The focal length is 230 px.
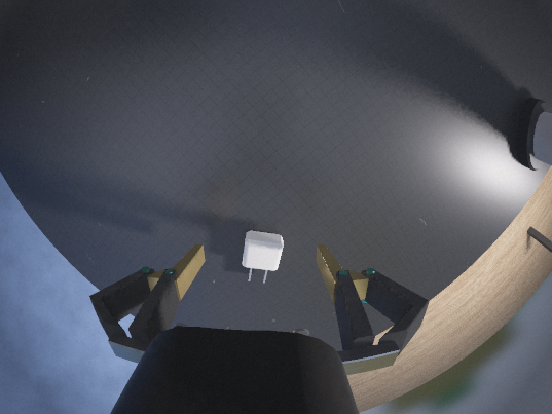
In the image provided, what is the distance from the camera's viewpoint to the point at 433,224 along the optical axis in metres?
0.19

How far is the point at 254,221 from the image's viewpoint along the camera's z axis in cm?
17.4

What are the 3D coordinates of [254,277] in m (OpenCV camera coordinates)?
(-0.020, 0.064, 0.201)

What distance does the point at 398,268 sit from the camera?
0.21 m

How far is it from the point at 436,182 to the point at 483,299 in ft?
7.78

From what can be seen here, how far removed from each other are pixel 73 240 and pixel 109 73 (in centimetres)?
17.7

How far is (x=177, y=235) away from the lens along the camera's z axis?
0.583 feet

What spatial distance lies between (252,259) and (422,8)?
0.24 metres

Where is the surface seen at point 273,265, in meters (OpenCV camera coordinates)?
(-0.002, 0.045, 0.174)

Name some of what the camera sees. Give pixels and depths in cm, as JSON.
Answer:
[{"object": "plug", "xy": [262, 252], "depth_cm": 16.7}]

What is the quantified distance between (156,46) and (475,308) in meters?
2.63

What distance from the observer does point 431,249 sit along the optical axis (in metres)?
0.20

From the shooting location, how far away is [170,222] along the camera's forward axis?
0.17 meters

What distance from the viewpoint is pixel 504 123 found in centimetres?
14.2

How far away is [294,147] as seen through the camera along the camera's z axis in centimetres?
15.0

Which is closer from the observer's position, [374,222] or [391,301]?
[391,301]

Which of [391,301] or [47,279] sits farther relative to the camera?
[47,279]

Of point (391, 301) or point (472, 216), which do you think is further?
point (472, 216)
